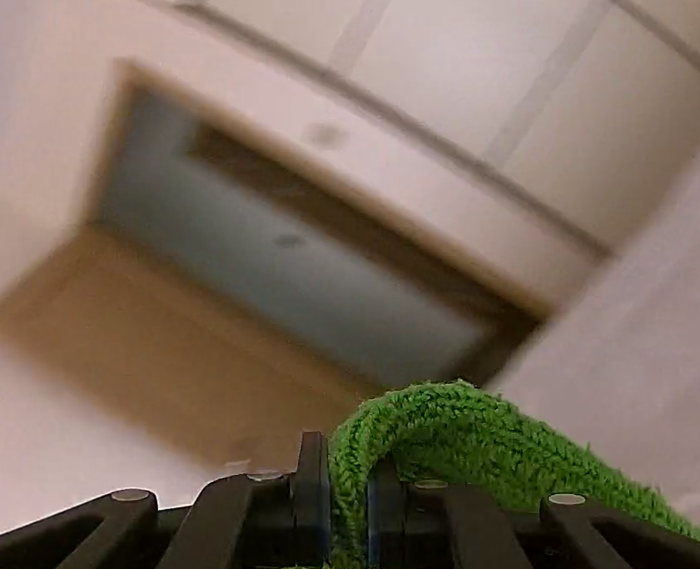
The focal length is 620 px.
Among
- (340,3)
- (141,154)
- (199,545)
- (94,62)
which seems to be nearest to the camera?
(199,545)

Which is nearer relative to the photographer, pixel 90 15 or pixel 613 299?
pixel 613 299

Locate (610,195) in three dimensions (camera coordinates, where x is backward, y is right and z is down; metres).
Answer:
(-2.072, 0.930, -0.326)

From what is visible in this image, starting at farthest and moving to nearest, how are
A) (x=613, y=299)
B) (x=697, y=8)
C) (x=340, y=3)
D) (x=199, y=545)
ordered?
(x=340, y=3)
(x=697, y=8)
(x=613, y=299)
(x=199, y=545)

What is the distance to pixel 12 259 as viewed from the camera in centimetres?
255.7

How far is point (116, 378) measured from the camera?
2239mm

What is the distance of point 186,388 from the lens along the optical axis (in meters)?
2.34

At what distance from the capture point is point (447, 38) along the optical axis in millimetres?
1964

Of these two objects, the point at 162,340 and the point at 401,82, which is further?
the point at 162,340

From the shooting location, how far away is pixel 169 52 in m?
2.22

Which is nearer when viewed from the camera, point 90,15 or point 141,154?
point 90,15

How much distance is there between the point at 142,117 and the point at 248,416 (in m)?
1.53

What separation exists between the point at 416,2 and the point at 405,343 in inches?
73.66

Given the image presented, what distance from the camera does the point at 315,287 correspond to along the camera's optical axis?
3.24m

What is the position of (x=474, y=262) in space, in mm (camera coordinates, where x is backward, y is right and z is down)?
(-2267, 461, -85)

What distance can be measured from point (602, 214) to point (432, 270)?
1068mm

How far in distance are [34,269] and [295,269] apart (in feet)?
4.30

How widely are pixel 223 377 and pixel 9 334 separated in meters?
0.92

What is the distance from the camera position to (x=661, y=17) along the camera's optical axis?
1711 mm

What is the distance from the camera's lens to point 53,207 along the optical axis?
9.083 feet

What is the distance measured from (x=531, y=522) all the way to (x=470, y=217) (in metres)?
2.17

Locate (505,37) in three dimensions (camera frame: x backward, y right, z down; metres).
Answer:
(-1.905, 0.514, -0.822)

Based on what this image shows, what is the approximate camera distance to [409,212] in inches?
88.07
